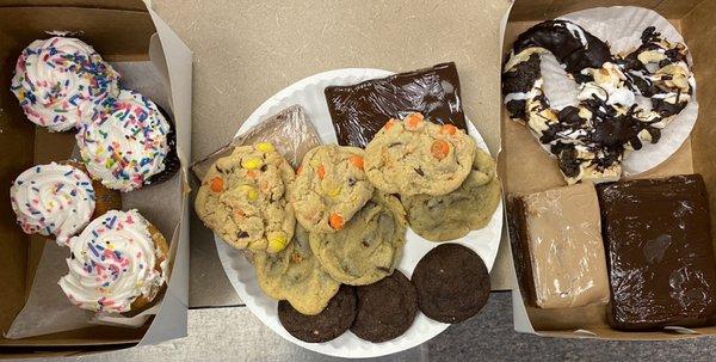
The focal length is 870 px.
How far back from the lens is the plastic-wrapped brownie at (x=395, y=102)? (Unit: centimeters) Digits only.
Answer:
66.3
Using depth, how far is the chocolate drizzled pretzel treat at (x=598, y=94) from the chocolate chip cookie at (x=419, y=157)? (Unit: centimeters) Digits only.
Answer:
17.0
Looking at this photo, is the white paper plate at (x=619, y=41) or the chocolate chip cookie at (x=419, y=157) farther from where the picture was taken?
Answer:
white paper plate
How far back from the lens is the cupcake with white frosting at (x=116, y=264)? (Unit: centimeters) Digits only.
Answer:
62.3
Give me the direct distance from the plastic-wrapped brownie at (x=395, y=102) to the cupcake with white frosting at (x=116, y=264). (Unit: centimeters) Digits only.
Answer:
23.8
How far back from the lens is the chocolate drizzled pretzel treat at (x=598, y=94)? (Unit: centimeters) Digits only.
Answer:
68.2
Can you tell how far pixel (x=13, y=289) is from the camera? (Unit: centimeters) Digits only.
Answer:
65.5
